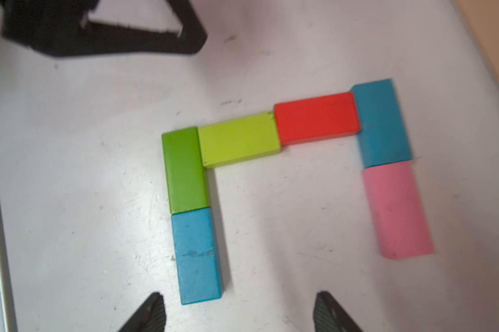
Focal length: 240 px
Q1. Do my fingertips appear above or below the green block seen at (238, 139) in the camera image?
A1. The fingertips appear below the green block seen at (238, 139) in the camera image.

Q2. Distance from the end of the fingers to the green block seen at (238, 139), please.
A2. The green block seen at (238, 139) sits 11.0 cm from the gripper's fingertips.

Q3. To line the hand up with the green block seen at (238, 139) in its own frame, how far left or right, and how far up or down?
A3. To line the gripper up with the green block seen at (238, 139) in its own frame, it should move 0.6 cm to the left and 2.5 cm up.

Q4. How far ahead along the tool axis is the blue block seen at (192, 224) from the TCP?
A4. The axial distance from the jaws to the blue block seen at (192, 224) is 7.7 cm.

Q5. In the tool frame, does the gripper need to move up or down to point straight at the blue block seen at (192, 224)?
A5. In the gripper's own frame, pointing straight at the blue block seen at (192, 224) requires the gripper to move down.

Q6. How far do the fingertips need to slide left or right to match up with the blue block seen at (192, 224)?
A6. The lateral offset of the blue block seen at (192, 224) from the gripper fingertips is 3.8 cm to the left.

